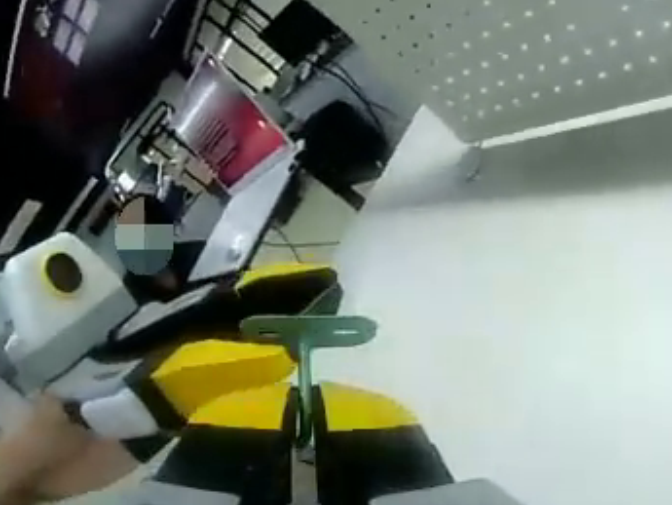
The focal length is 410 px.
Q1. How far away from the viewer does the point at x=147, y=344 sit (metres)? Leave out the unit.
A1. 0.201

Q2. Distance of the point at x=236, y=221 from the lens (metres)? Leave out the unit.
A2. 0.814

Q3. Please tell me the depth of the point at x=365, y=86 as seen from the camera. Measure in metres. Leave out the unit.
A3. 2.345

